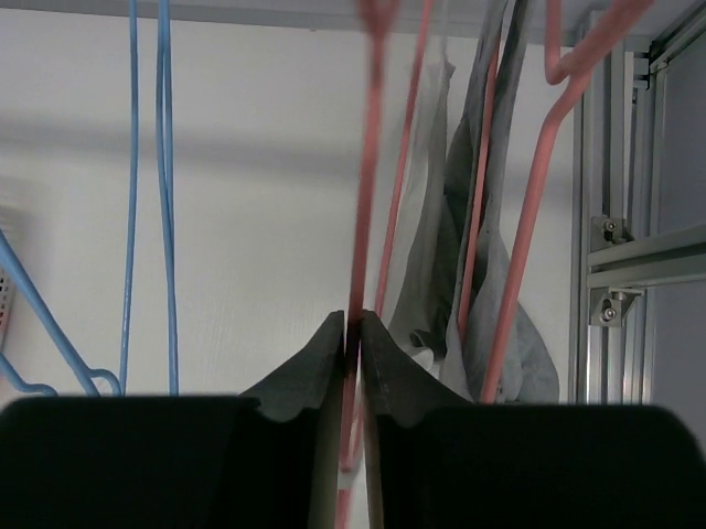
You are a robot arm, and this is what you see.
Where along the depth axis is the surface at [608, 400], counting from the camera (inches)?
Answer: 18.0 in
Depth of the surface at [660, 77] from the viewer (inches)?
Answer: 21.6 in
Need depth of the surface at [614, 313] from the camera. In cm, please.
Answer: 45.7 cm
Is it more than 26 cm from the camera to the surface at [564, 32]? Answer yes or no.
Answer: yes
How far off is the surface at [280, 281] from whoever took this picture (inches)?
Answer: 20.6 in
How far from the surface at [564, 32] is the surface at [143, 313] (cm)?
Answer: 64.1 cm
